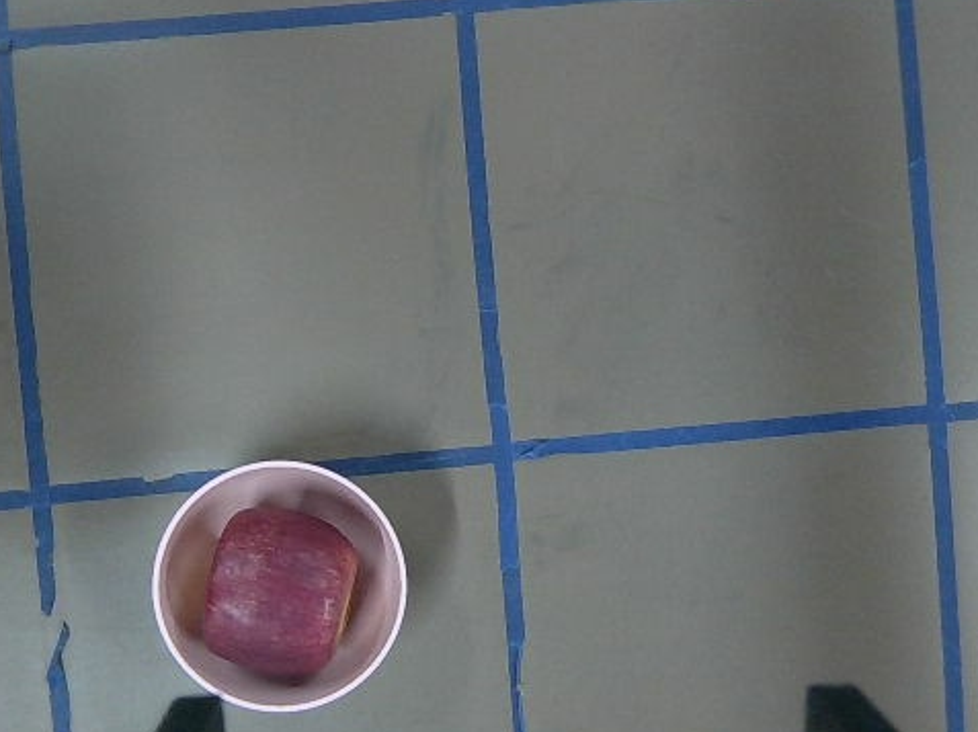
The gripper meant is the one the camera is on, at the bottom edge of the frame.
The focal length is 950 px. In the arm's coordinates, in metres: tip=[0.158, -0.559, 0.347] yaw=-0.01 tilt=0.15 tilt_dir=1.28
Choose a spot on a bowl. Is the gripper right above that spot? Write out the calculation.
Bowl: at (304, 489)
Spot straight below the gripper: (441, 502)
Offset right in the image ~ -0.070 m
Offset up in the image ~ 0.011 m
Image right, in the arm's axes = (cos(yaw), sin(yaw)) = (cos(-0.01), sin(-0.01)) = (1.000, -0.010)
Image up, in the arm's axes = (-sin(yaw), cos(yaw)) = (0.010, 1.000)
Move = offset right * image right + offset up * image up = -0.070 * (1.000, -0.010) + 0.011 * (0.010, 1.000) = (-0.070, 0.012) m
New position = tip + move = (0.158, -0.559) + (-0.070, 0.012) = (0.088, -0.547) m
Length of the move = sqrt((-0.070)**2 + 0.012**2) = 0.071 m
Lined up (within 0.02 m)? 0.071 >= 0.02, so no
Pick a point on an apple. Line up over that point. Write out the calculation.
Apple: at (281, 581)
Spot straight below the gripper: (441, 502)
Offset right in the image ~ -0.078 m
Offset up in the image ~ -0.030 m
Image right, in the arm's axes = (cos(yaw), sin(yaw)) = (cos(-0.01), sin(-0.01)) = (1.000, -0.010)
Image up, in the arm's axes = (-sin(yaw), cos(yaw)) = (0.010, 1.000)
Move = offset right * image right + offset up * image up = -0.078 * (1.000, -0.010) + (-0.030) * (0.010, 1.000) = (-0.078, -0.029) m
New position = tip + move = (0.158, -0.559) + (-0.078, -0.029) = (0.080, -0.588) m
Length of the move = sqrt((-0.078)**2 + (-0.029)**2) = 0.083 m
Lined up before moving (within 0.02 m)? 0.083 >= 0.02, so no
